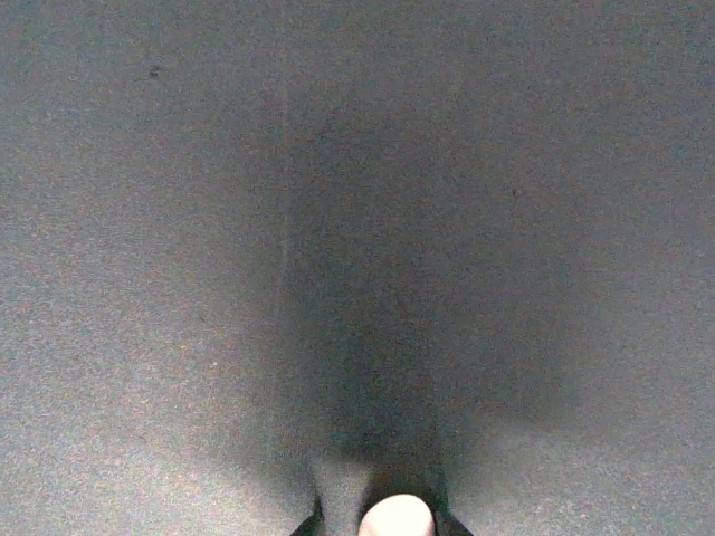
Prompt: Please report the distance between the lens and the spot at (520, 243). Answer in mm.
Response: 97 mm

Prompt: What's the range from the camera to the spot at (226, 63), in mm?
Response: 92 mm

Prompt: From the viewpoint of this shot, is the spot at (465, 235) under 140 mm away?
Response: yes

